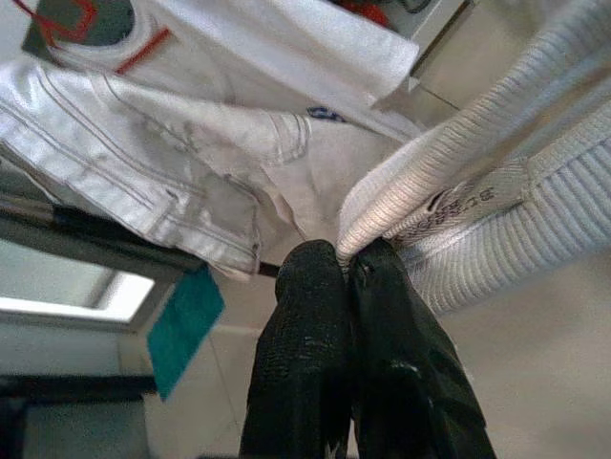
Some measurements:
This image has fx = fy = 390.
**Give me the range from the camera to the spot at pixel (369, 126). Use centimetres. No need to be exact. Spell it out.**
Thirty-four centimetres

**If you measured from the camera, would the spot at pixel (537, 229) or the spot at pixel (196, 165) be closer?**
The spot at pixel (537, 229)

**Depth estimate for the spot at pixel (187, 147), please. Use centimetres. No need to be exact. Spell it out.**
Thirty-four centimetres

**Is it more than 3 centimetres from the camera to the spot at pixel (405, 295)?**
Yes

